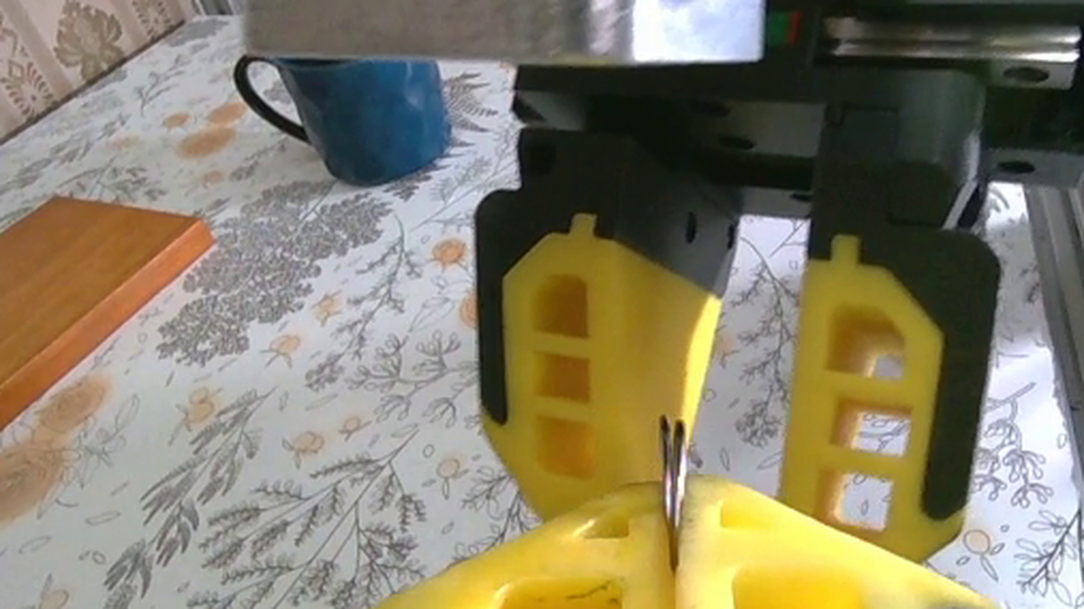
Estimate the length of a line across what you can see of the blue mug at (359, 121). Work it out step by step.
Physical size ≈ 11.4 cm
Opposite edges: (266, 119), (448, 124)
Size in pixels = √((448 − 266)² + (124 − 119)²) = 182 px
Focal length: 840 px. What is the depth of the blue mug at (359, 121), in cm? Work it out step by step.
Depth = focal length × physical size ÷ size in pixels = 840 × 11.4 ÷ 182 = 52.6 cm
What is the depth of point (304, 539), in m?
0.317
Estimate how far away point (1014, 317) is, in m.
0.369
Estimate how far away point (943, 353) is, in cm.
11.0
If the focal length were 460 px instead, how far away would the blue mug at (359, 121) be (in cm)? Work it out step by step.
Depth = focal length × physical size ÷ size in pixels = 460 × 11.4 ÷ 182 = 28.8 cm
